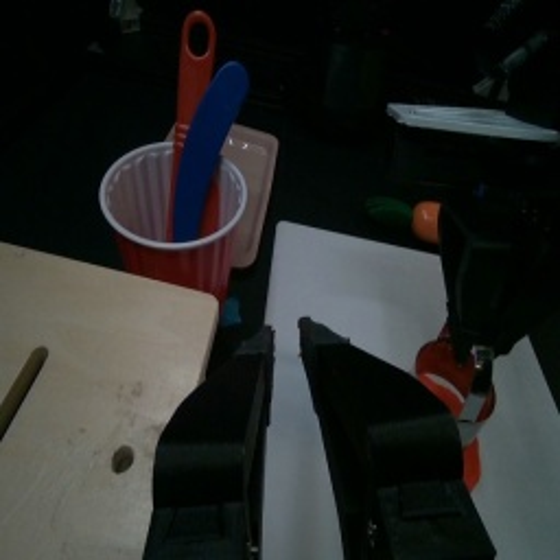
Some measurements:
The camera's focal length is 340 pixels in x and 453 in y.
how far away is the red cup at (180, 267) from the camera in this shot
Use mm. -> Around 218 millimetres.
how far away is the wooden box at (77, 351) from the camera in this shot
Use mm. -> Around 159 millimetres.
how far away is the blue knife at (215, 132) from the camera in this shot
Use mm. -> Around 258 millimetres.
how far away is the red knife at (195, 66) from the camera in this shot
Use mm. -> Around 259 millimetres.
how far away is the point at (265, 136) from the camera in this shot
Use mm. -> Around 458 millimetres.
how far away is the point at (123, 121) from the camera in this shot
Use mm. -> Around 470 millimetres.
